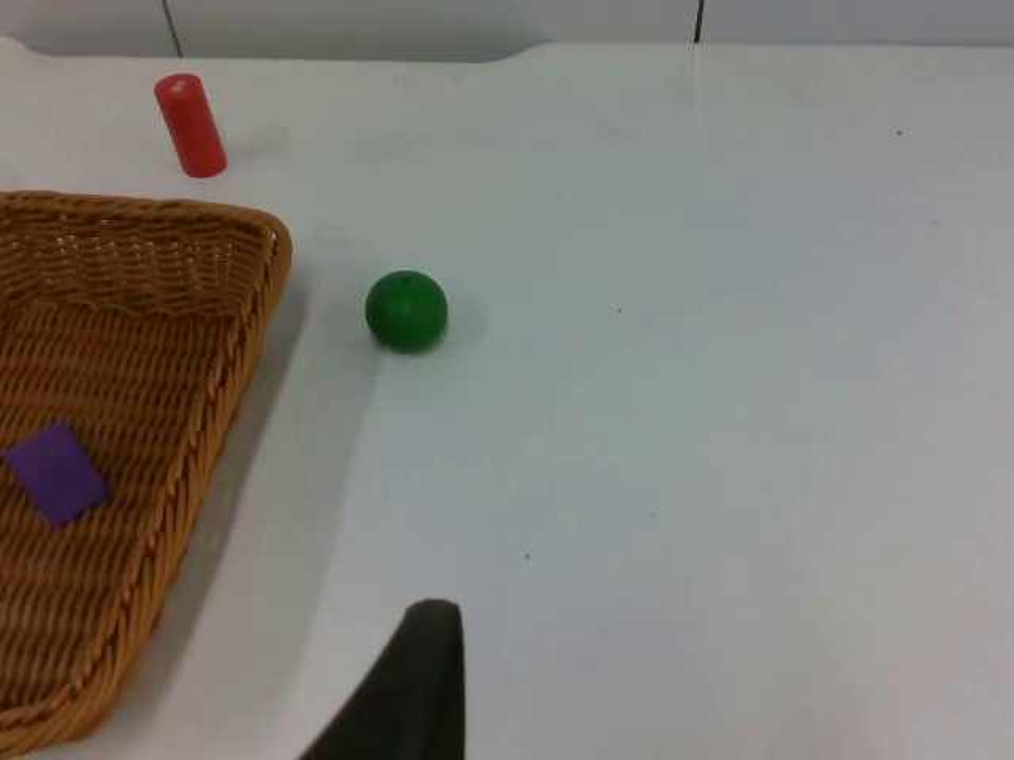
- If the purple block located at x=51, y=466 and the green ball located at x=406, y=304 swapped places, on which side of the green ball located at x=406, y=304 would the purple block located at x=51, y=466 then be in the image, left or right?
[1] left [2] right
- [2] right
- In a mirror-image copy of the picture, is the purple block located at x=51, y=466 farther left than the green ball located at x=406, y=304?
[1] yes [2] no
- [2] no
- Which of the image's two halves, left or right, should you print if you want the red cylinder located at x=181, y=95 out of the print?
[1] right [2] left
- [1] right
